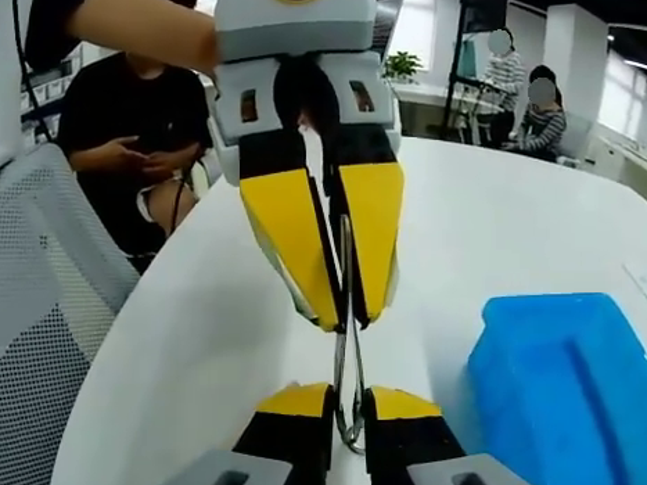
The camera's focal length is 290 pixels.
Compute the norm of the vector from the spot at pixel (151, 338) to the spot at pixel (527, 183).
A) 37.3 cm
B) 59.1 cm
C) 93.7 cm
B
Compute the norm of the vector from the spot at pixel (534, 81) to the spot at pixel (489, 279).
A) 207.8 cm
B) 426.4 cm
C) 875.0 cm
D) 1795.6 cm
A
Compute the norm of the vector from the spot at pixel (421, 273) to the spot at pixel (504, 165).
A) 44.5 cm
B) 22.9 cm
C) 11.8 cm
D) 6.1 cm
A
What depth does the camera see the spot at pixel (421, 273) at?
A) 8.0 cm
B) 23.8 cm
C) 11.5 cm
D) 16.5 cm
B
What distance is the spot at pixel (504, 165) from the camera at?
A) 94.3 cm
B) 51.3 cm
B
